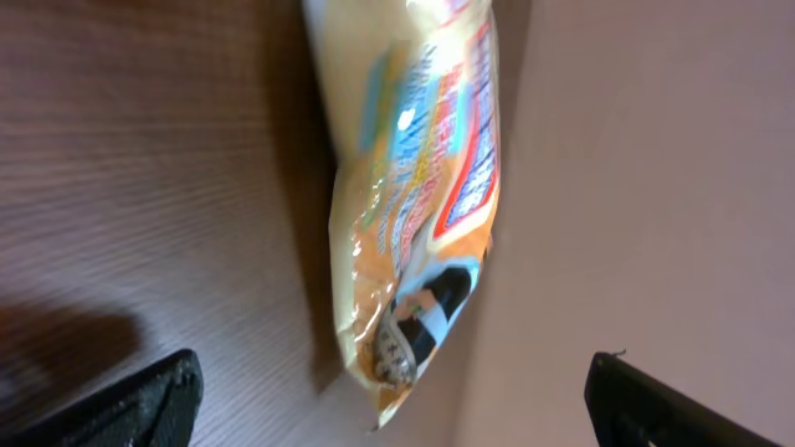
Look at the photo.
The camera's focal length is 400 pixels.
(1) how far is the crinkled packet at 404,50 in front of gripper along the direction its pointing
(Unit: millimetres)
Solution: 42
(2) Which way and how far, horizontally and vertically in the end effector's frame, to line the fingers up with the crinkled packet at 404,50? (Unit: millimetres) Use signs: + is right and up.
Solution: (3, 68)
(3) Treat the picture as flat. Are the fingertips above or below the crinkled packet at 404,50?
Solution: Below
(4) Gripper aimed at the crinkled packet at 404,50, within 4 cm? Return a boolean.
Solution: False
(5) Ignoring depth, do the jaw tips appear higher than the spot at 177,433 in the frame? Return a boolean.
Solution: True
